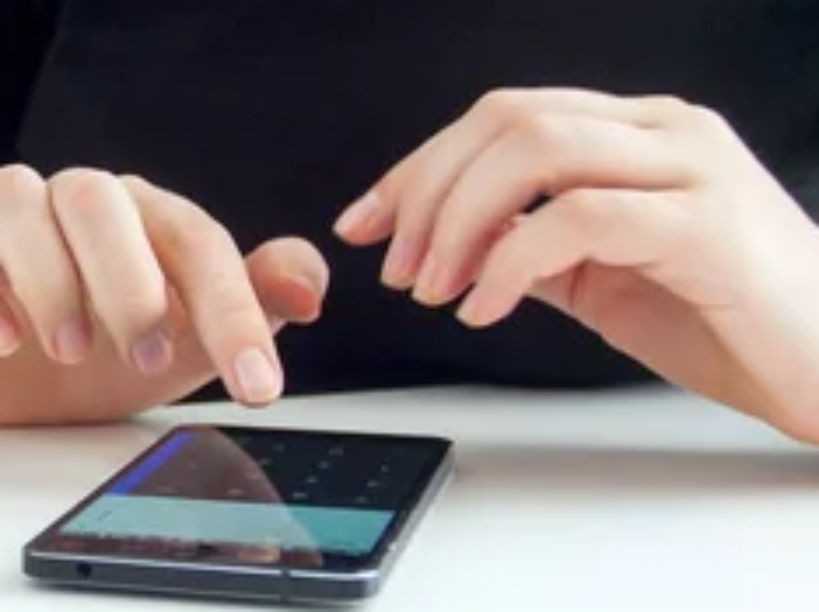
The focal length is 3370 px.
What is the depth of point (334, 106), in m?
1.008
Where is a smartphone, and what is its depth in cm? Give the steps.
Position in the image: (250, 515)
Endpoints: (26, 543), (442, 487)
Apparent size = √((442 - 26)² + (543 - 487)²) = 420 px
Physical size ≈ 8.8 cm
Distance = focal length × physical size / apparent size = 3370 × 8.8 / 420 = 70.6 cm
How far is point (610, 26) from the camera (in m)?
0.973
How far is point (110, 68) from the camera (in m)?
1.047
